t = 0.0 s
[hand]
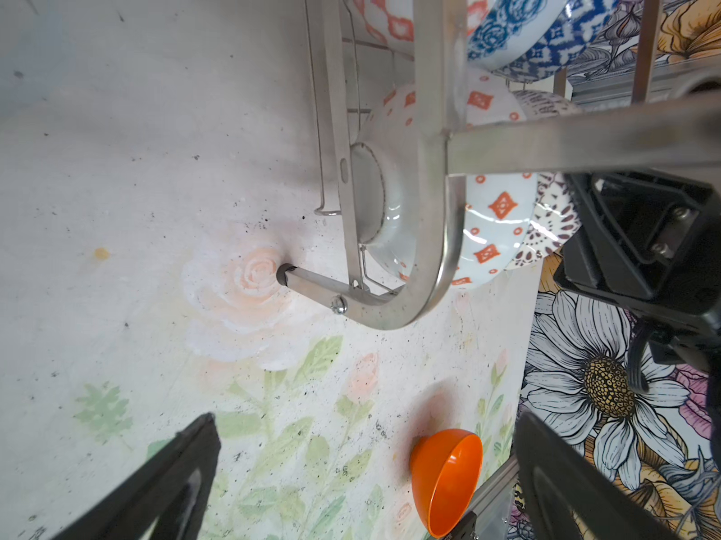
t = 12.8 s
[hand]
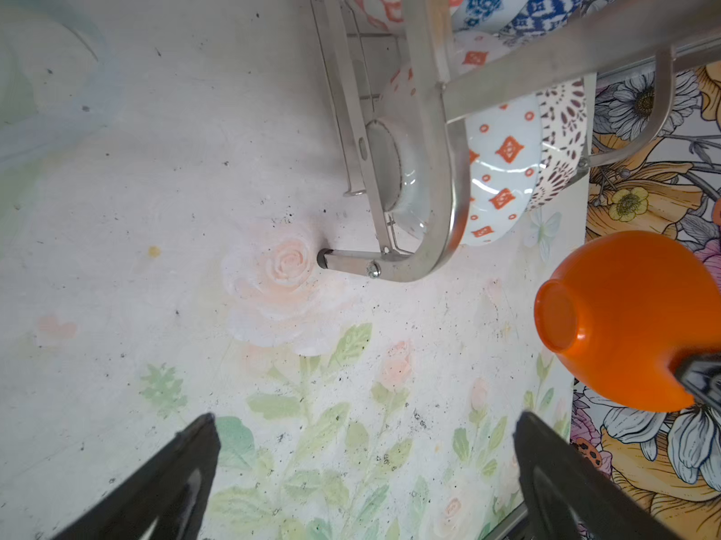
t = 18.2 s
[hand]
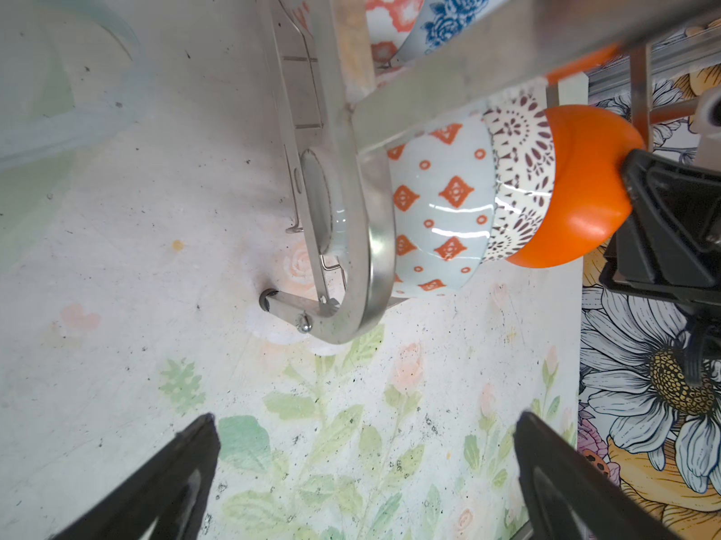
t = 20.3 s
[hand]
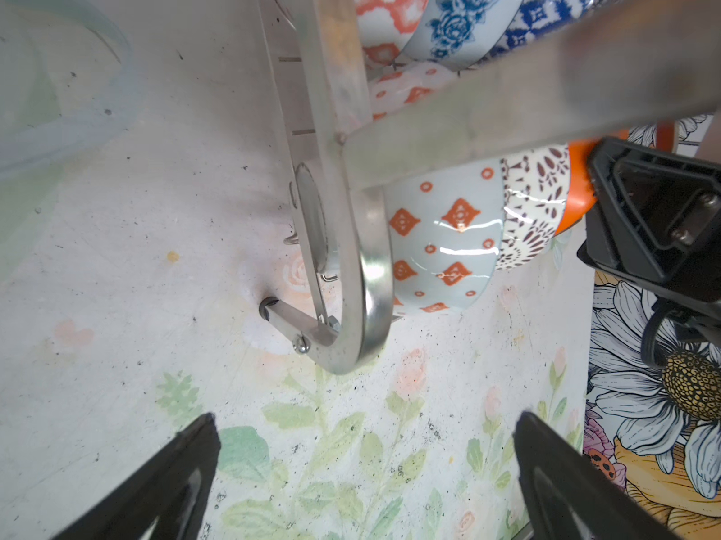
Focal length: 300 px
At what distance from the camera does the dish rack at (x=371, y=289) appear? 9cm.
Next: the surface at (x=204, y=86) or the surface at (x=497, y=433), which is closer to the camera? The surface at (x=204, y=86).
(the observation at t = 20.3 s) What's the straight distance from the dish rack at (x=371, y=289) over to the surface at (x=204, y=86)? 18cm.
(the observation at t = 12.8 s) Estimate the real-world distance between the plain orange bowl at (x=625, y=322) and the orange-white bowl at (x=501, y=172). 12cm.
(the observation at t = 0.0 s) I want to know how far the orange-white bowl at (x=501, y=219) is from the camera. 13cm.
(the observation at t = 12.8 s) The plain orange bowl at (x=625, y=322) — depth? 17cm.
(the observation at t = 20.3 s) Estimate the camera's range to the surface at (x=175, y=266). 19cm.
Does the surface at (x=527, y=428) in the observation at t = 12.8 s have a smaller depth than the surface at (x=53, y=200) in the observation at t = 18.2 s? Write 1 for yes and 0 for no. 1
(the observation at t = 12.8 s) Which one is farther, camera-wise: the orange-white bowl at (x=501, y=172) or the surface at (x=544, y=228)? The surface at (x=544, y=228).
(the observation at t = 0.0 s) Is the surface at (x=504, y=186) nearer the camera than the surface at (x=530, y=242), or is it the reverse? The surface at (x=504, y=186).
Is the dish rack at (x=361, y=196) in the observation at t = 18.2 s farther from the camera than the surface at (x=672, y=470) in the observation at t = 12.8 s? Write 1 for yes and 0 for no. 0
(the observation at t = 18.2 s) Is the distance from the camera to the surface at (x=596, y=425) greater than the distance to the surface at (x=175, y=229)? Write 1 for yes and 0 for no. 1
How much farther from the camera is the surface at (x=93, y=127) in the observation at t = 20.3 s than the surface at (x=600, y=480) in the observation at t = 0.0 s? 9cm.
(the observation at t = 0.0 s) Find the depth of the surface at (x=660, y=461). 53cm.
